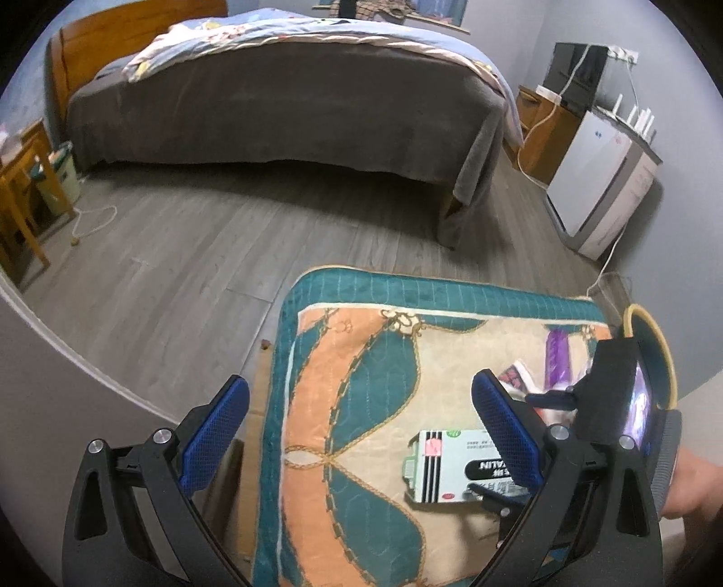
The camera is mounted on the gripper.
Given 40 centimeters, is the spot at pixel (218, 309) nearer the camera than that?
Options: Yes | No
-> No
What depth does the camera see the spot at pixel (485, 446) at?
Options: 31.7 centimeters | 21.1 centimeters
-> 21.1 centimeters
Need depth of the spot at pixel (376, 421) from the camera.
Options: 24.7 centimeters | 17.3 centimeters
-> 24.7 centimeters
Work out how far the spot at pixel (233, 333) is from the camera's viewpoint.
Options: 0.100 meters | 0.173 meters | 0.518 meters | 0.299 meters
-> 0.518 meters
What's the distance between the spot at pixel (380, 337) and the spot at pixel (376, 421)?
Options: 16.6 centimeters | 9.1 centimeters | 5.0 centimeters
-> 9.1 centimeters
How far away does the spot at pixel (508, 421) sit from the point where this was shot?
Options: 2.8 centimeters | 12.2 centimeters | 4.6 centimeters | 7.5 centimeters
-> 7.5 centimeters
